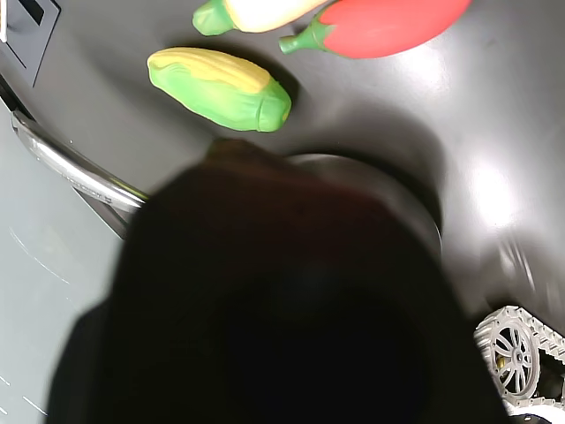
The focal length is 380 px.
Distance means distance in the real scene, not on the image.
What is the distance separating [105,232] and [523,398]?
0.555 meters

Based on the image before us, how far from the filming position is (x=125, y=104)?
0.348 meters

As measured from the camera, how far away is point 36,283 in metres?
0.402

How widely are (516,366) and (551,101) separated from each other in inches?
9.89

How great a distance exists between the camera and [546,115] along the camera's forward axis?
0.636 feet

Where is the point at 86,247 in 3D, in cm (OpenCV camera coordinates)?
(-25.4, 4.5, 46.8)

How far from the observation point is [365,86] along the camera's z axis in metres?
0.244

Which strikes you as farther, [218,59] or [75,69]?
[75,69]

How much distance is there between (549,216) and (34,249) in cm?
56.5

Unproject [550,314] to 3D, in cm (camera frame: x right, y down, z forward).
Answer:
(30.0, 10.8, 30.3)

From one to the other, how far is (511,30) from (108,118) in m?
0.387

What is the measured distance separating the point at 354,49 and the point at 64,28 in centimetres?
30.7

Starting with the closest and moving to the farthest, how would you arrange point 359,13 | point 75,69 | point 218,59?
point 359,13 → point 218,59 → point 75,69

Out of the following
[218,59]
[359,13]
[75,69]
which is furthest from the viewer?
[75,69]

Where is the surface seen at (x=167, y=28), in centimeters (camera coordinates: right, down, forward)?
(-8.6, -15.1, 26.9)

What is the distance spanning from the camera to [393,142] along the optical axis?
0.267 meters

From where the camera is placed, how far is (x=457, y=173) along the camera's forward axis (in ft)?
0.857

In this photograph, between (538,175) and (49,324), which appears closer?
(538,175)

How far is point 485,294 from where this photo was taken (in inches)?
12.94

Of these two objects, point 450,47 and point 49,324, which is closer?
point 450,47

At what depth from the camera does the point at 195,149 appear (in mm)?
350

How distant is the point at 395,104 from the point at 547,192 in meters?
0.144

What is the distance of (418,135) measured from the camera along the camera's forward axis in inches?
10.02
